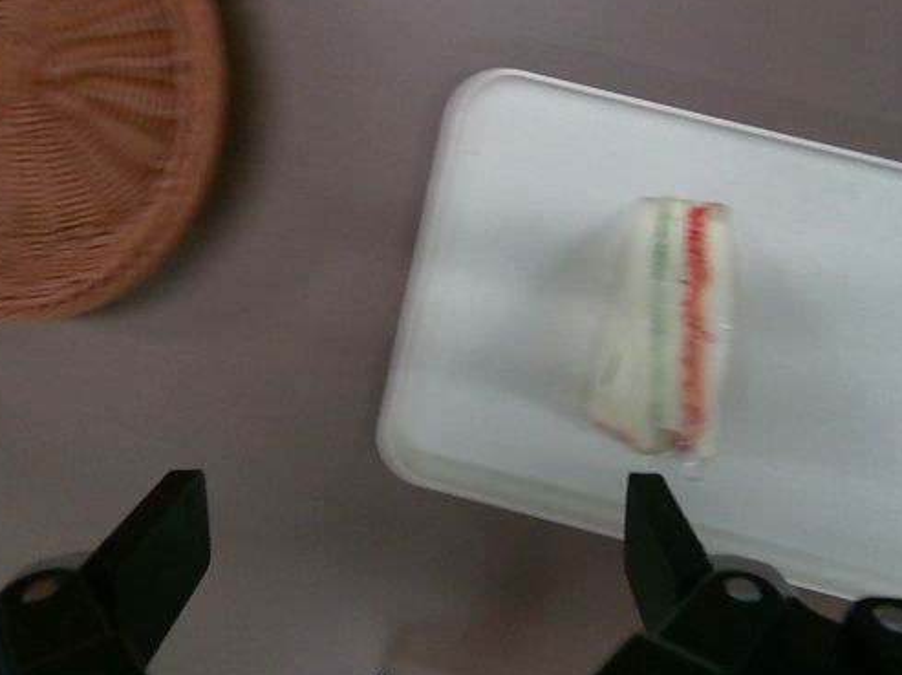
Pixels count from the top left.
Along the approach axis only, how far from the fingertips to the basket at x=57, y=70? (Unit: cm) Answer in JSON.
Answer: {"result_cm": 28.4}
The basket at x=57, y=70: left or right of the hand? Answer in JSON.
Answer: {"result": "left"}
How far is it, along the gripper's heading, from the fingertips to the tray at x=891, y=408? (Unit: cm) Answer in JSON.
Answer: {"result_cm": 24.2}
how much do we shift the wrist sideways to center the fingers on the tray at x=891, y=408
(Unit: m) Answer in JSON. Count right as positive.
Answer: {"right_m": 0.260}
